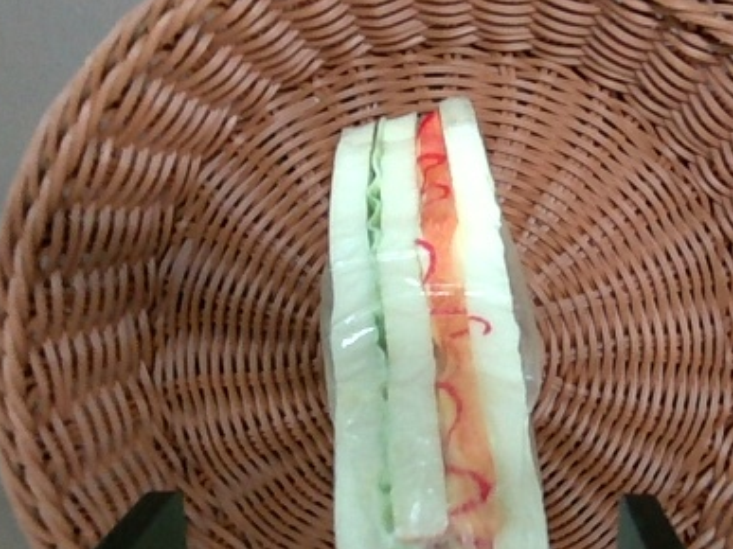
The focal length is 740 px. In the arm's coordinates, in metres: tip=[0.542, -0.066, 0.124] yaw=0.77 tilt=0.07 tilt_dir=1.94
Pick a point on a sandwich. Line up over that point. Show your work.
Sandwich: at (429, 375)
Where the gripper would land: (407, 504)
Error right in the image: about 0.006 m
Error up in the image: about 0.026 m
Image right, in the arm's axes = (cos(yaw), sin(yaw)) = (cos(0.77), sin(0.77)) = (0.718, 0.696)
Image up, in the arm's axes = (-sin(yaw), cos(yaw)) = (-0.696, 0.718)
Move = error right * image right + error up * image up = 0.006 * (0.718, 0.696) + 0.026 * (-0.696, 0.718) = (-0.014, 0.023) m
Goal = tip + move = (0.542, -0.066) + (-0.014, 0.023) = (0.528, -0.043) m
Length of the move = sqrt((-0.014)^2 + 0.023^2) = 0.027 m
Lined up to begin with (within 0.02 m)? 0.027 >= 0.02, so no
